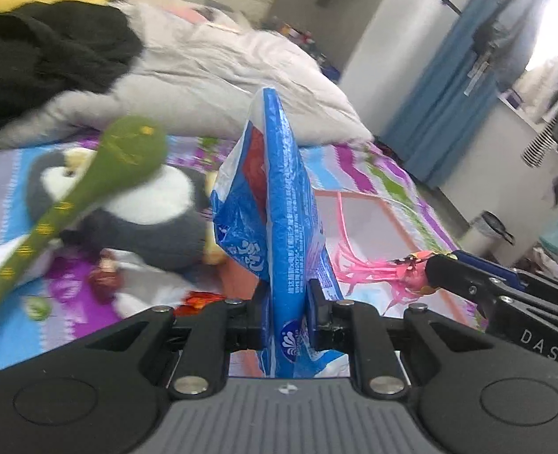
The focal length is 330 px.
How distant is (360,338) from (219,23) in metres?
1.34

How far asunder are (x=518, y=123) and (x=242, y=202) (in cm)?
239.9

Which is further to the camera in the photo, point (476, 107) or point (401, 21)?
point (476, 107)

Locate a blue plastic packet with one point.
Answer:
[277,206]

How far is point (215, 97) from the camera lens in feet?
2.26

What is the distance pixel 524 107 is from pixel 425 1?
3.143ft

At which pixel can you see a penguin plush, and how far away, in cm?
(144, 210), 41.3 cm

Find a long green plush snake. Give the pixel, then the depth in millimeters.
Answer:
[126,153], 398 millimeters

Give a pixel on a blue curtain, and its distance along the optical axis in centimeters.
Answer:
(459,77), 193.4 centimeters

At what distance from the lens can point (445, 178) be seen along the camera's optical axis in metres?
2.26

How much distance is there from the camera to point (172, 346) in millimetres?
85

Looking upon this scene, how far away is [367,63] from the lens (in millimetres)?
1868

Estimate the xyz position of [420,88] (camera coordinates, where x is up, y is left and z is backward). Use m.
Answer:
(1.031, -1.063, -2.177)

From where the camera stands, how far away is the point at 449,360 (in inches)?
2.49

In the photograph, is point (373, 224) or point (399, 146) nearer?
point (373, 224)

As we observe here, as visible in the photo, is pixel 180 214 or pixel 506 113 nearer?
pixel 180 214

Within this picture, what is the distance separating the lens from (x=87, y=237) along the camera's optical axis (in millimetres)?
394

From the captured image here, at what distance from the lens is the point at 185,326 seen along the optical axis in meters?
0.09

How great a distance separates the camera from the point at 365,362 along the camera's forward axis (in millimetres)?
68

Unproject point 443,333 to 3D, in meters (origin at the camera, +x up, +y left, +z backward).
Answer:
(-0.030, -0.046, -0.081)

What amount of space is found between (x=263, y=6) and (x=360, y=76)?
770mm
